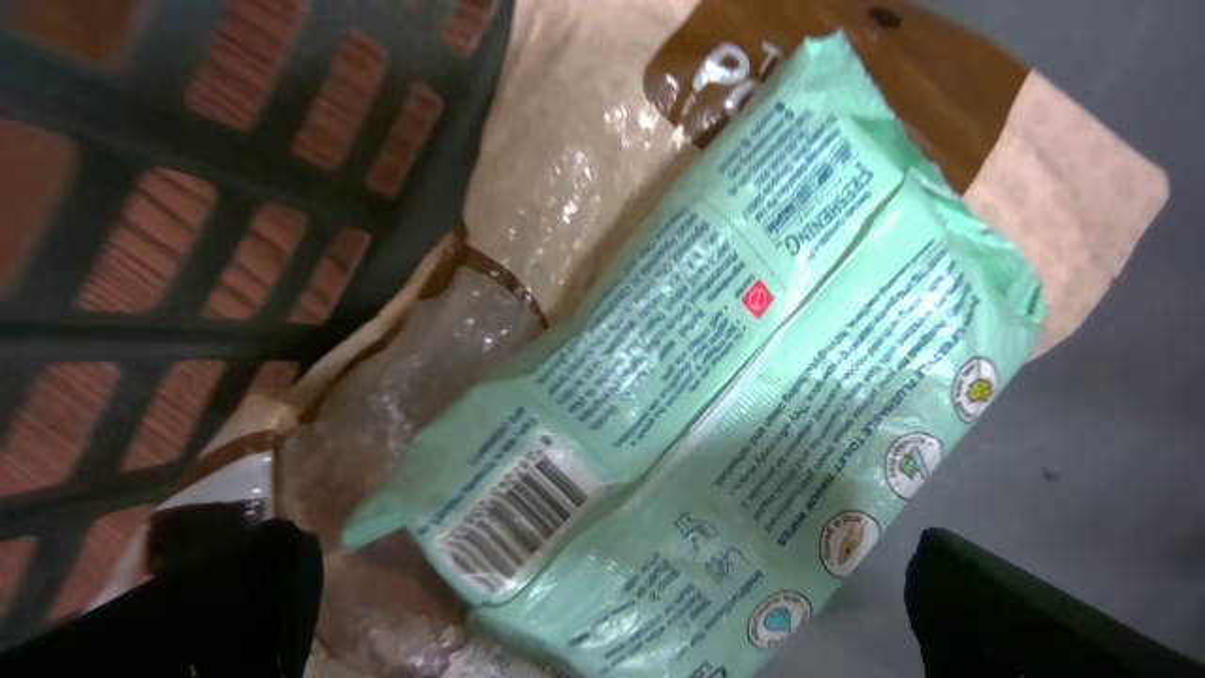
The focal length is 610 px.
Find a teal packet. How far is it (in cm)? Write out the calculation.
Location: (646, 498)
Endpoints: (502, 641), (947, 187)
Apparent size = √((947 − 502)² + (641 − 187)²) = 636 px
Actual size ≈ 11.9 cm
Depth = focal length × actual size ÷ apparent size = 610 × 11.9 ÷ 636 = 11.4 cm
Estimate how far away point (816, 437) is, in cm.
10.7
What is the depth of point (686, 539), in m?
0.105
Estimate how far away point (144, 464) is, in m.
0.123
